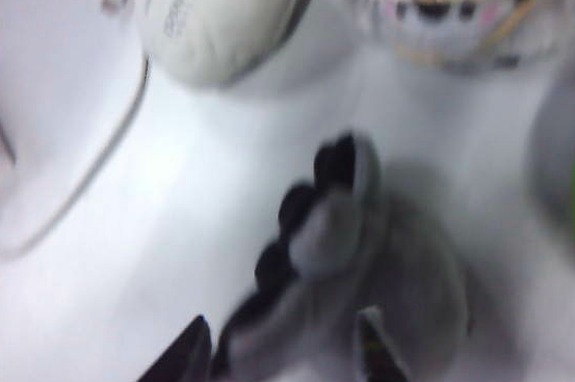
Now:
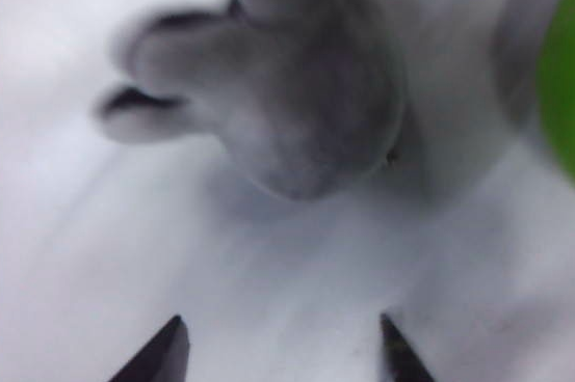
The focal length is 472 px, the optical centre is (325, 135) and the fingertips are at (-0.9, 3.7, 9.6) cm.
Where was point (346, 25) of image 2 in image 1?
[392, 246]
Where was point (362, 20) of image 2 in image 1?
[404, 233]
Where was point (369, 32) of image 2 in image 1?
[413, 242]
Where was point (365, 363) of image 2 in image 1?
out of view
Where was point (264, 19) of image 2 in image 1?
[324, 277]
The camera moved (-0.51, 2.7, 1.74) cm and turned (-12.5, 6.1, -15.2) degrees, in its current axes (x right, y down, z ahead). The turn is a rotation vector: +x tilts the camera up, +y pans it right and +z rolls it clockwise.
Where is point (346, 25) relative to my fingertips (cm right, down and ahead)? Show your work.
In image 1: (392, 246)
Lens distortion: small
With the camera's turn undone = (392, 246) rotated by (12.5, -6.1, 15.2) degrees = (324, 148)
Parallax in y = 148 - 25 = 123 px
Pixels from centre = 148 - 135 = 13 px
Depth = (focal length * move down - pixels from centre * move ahead) / parallax = (472 * 2.7 - 13 * 1.74) / 123 = (1274.4 - 22.62) / 123 = 1251.78 / 123 = 10.2 cm
Right of the camera = (x - centre x) * depth / focal length = (346 - 325) * 10.2 / 472 = 0.5 cm
Down from the camera = (y - centre y) * depth / focal length = (25 - 135) * 10.2 / 472 = -2.4 cm
From the fingertips = (right, down, depth) - fingertips = (0.5, -2.4, 10.2) - (-0.9, 3.7, 9.6) = (1.4, -6.1, 0.6) cm
Would closing now pinch that exact spot? no
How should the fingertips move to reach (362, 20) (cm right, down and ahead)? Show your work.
In image 1: (404, 233)
Lens distortion: small
With the camera's turn undone = (404, 233) rotated by (12.5, -6.1, 15.2) degrees = (338, 139)
Parallax in y = 139 - 20 = 119 px
Pixels from centre = 139 - 135 = 4 px
Depth = (focal length * move down - pixels from centre * move ahead) / parallax = (472 * 2.7 - 4 * 1.74) / 119 = (1274.4 - 6.96) / 119 = 1267.44 / 119 = 10.7 cm
Right of the camera = (x - centre x) * depth / focal length = (362 - 325) * 10.7 / 472 = 0.8 cm
Down from the camera = (y - centre y) * depth / focal length = (20 - 135) * 10.7 / 472 = -2.6 cm
From the fingertips = (right, down, depth) - fingertips = (0.8, -2.6, 10.7) - (-0.9, 3.7, 9.6) = (1.7, -6.3, 1.1) cm
Would closing now pinch that exact spot? no
